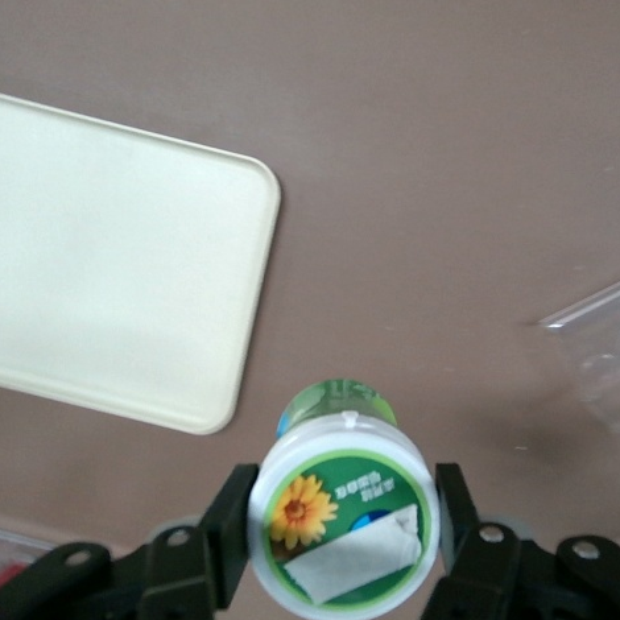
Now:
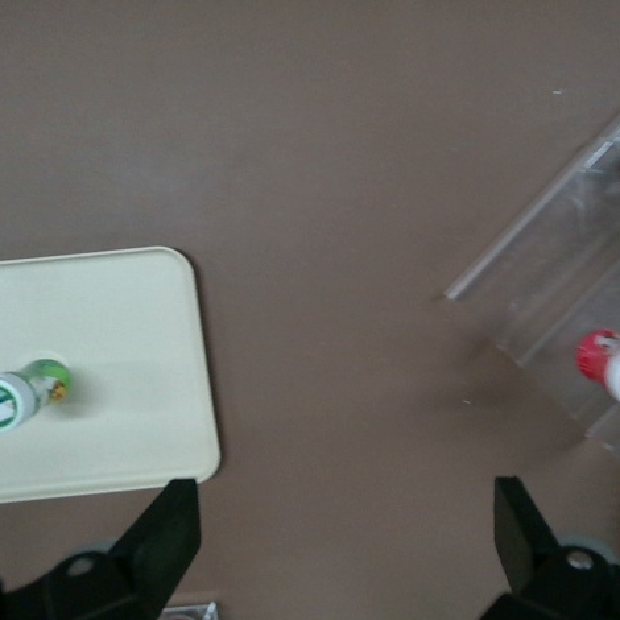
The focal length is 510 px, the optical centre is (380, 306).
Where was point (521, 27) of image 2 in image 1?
out of view
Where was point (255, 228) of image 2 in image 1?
[363, 176]
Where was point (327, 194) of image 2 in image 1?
[456, 167]
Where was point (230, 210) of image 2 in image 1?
[344, 146]
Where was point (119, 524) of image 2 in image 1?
[92, 448]
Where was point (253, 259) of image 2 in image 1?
[349, 209]
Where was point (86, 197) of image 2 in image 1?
[193, 77]
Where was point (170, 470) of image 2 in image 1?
[169, 408]
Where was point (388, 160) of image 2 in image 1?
[535, 153]
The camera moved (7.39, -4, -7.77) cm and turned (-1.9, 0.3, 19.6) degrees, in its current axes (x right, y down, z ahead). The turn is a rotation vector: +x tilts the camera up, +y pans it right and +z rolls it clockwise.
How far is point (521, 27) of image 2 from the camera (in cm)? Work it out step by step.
Match in image 1: out of view, so can't triangulate
Depth by eye ≈ 52.4 cm
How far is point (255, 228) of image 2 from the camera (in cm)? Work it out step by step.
Match in image 1: (363, 176)
Lens distortion: small
With the camera's turn undone = (363, 176) rotated by (1.9, -0.3, -19.6) degrees = (314, 172)
Shift in x = 314 - 255 = 59 px
Pixels from centre = 314 - 380 = -66 px
Depth = (focal length × move right - pixels from centre × move ahead) / shift = (510 × 7.39 - (-66) × (-7.77)) / 59 = (3768.9 - 512.82) / 59 = 3256.08 / 59 = 55.2 cm
